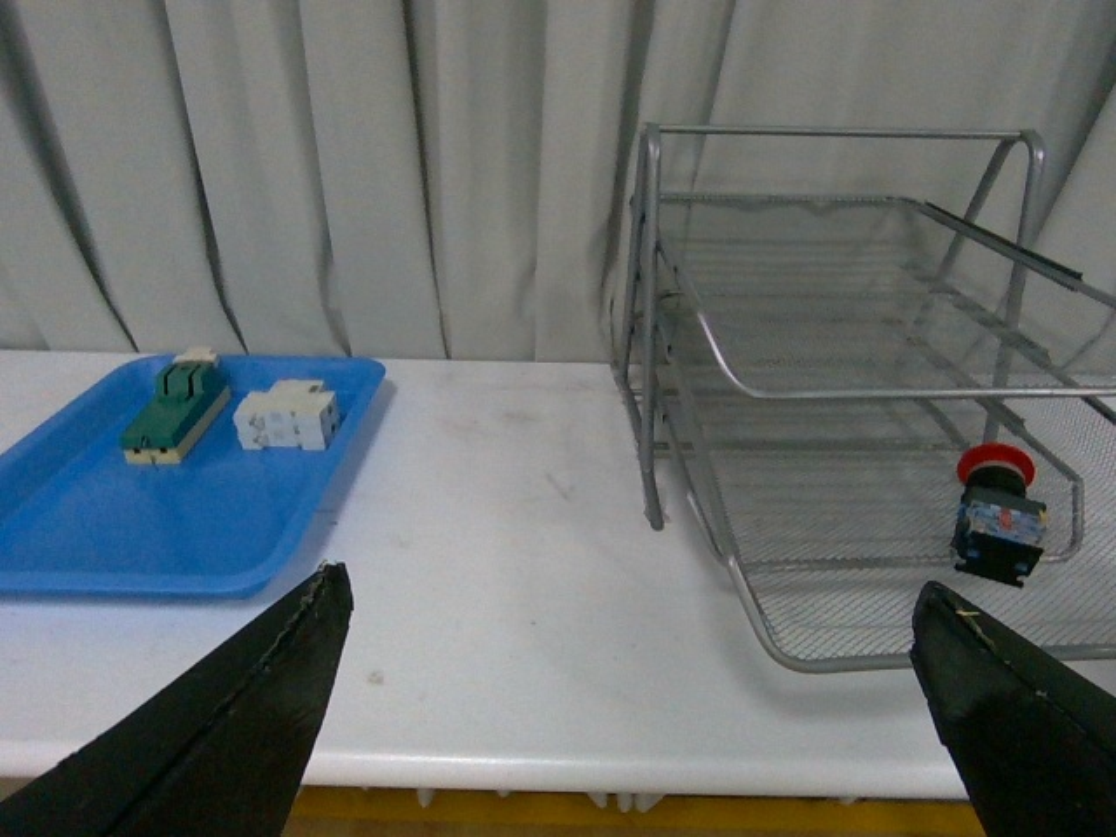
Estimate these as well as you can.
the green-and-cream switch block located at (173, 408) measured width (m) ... 0.055
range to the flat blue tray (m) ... 0.514
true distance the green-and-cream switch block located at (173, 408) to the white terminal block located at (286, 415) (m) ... 0.103
